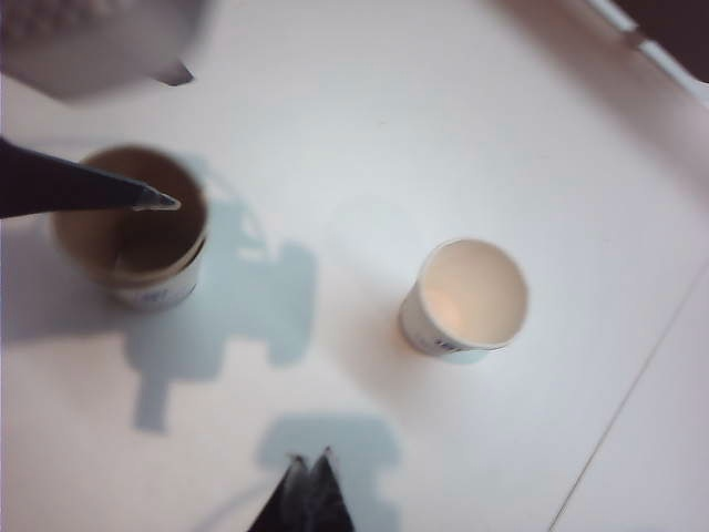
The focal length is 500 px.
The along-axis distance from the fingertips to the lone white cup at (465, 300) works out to 9.9 inches.
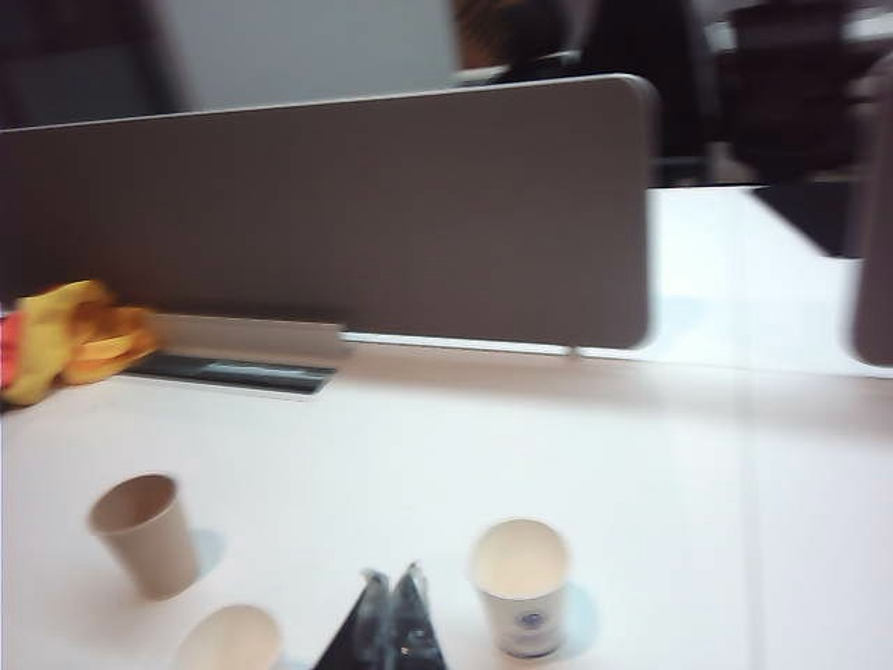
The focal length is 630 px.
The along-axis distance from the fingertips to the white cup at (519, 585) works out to 10.2 inches.
